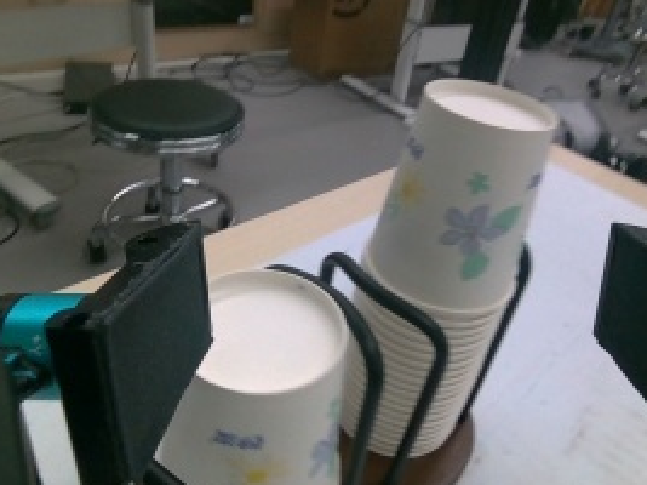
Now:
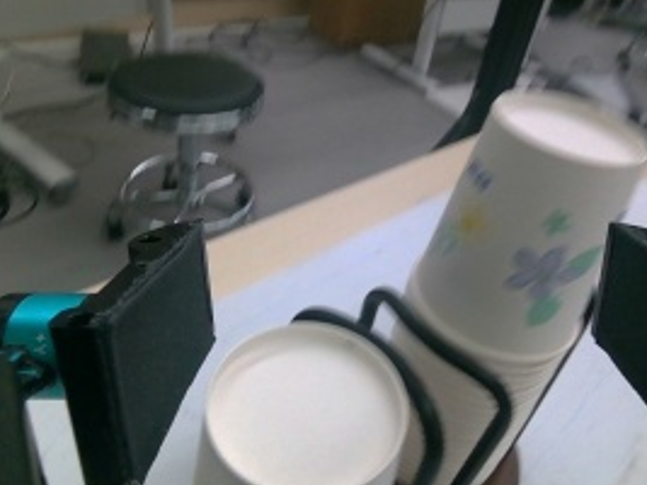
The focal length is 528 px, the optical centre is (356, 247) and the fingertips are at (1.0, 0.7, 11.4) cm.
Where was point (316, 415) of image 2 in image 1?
[268, 337]
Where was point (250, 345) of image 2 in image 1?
[215, 286]
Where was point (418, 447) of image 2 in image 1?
[361, 391]
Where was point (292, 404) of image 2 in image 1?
[248, 329]
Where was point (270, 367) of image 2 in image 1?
[230, 305]
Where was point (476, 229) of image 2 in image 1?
[413, 193]
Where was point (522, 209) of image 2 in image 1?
[449, 173]
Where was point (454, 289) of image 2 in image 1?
[398, 251]
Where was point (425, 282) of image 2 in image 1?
[375, 249]
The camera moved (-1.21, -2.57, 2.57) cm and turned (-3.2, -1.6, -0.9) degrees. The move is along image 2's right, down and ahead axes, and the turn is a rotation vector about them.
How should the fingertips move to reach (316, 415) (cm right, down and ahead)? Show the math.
In image 1: (268, 337)
Lens distortion: small
Corrected for the turn = (268, 337) rotated by (3.2, 1.6, 0.9) degrees = (283, 305)
Parallax in y = 305 − 415 = -110 px
Pixels from centre = 305 − 247 = 58 px
Depth = (focal length × move down − pixels from centre × move ahead) / parallax = (528 × (-2.57) − 58 × 2.57) / (-110) = (-1356.96 − 149.06) / (-110) = -1506.02 / (-110) = 13.7 cm
Right of the camera = (x − centre x) × depth / focal length = (316 − 356) × 13.7 / 528 = -1.0 cm
Down from the camera = (y − centre y) × depth / focal length = (415 − 247) × 13.7 / 528 = 4.4 cm
From the fingertips = (right, down, depth) − fingertips = (-1.0, 4.4, 13.7) − (1.0, 0.7, 11.4) = (-2.0, 3.7, 2.3) cm
Between the fingers? no
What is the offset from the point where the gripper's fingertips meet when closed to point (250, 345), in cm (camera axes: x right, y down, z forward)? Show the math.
In image 1: (215, 286)
Lens distortion: small
Corrected for the turn = (215, 286) rotated by (3.2, 1.6, 0.9) degrees = (231, 254)
Parallax in y = 254 − 345 = -91 px
Pixels from centre = 254 − 247 = 7 px
Depth = (focal length × move down − pixels from centre × move ahead) / parallax = (528 × (-2.57) − 7 × 2.57) / (-91) = (-1356.96 − 17.99) / (-91) = -1374.95 / (-91) = 15.1 cm
Right of the camera = (x − centre x) × depth / focal length = (250 − 356) × 15.1 / 528 = -3.0 cm
Down from the camera = (y − centre y) × depth / focal length = (345 − 247) × 15.1 / 528 = 2.8 cm
From the fingertips = (right, down, depth) − fingertips = (-3.0, 2.8, 15.1) − (1.0, 0.7, 11.4) = (-4.0, 2.1, 3.7) cm
Between the fingers? no
